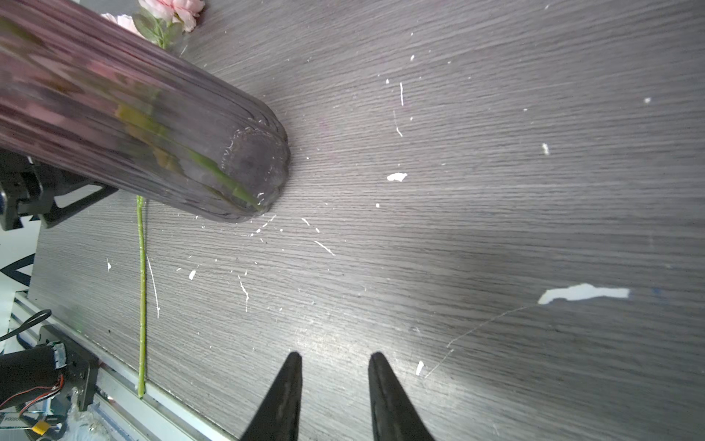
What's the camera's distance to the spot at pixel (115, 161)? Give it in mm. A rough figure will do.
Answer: 143 mm
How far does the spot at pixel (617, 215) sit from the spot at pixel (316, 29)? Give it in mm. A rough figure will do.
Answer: 243 mm
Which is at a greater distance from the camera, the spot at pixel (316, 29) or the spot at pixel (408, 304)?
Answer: the spot at pixel (316, 29)
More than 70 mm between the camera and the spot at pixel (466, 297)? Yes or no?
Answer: yes
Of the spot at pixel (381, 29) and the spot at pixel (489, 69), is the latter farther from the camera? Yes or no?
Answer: no
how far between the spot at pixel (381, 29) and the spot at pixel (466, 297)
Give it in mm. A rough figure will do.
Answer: 190 mm
